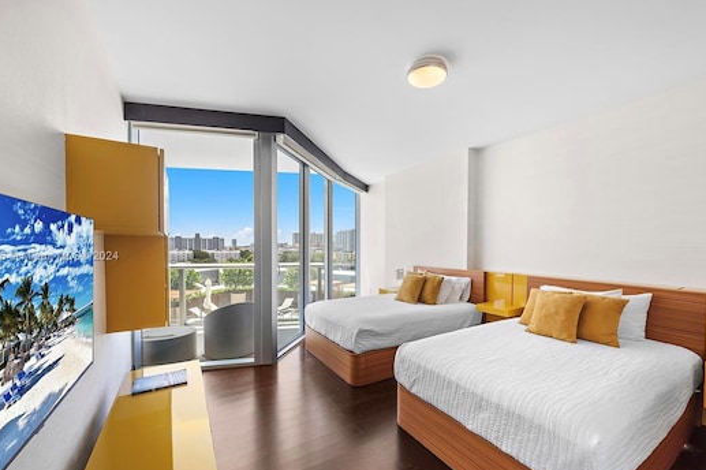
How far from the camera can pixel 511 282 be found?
346 centimetres

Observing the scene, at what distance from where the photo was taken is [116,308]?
2.07 m

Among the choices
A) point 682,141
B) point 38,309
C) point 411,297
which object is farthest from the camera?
point 411,297

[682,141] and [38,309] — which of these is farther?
[682,141]

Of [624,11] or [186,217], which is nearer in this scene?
[624,11]

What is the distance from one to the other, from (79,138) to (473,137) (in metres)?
3.41

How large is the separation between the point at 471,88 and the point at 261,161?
2152 mm

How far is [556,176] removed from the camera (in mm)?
3198

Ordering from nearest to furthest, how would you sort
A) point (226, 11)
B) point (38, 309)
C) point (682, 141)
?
1. point (38, 309)
2. point (226, 11)
3. point (682, 141)

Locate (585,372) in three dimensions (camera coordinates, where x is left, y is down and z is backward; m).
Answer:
(-1.30, 0.77, -1.64)

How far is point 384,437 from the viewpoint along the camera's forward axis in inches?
82.1

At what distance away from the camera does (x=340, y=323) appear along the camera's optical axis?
310 centimetres

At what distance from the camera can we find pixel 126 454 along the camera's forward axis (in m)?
1.45

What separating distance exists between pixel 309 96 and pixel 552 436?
2889 mm

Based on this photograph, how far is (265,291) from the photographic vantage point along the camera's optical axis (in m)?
3.49

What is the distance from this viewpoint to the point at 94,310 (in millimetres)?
1852

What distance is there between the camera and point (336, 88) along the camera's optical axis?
8.93 ft

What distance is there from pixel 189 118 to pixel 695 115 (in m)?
4.22

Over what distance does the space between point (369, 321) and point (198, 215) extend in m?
2.25

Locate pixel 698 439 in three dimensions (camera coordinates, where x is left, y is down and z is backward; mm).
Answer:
(-2345, 1382, -1880)

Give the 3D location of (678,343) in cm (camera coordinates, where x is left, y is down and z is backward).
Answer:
(-242, 81, -212)

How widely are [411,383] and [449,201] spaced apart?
284 centimetres

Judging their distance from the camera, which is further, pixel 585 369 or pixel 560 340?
pixel 560 340
